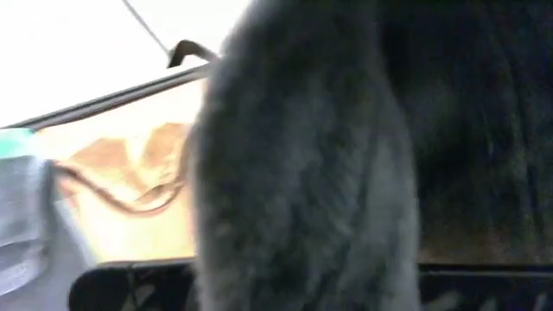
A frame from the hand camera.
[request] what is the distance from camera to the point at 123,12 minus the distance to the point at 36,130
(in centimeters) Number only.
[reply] 128.2
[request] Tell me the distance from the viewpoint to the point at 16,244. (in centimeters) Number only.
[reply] 30.3
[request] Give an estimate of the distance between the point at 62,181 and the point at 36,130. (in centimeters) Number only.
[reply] 10.1
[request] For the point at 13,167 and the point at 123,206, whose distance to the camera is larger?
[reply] point at 123,206
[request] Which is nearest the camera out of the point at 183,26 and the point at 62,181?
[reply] point at 62,181
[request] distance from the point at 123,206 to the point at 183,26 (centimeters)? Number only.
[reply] 178.2
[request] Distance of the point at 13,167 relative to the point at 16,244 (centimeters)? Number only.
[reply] 8.4
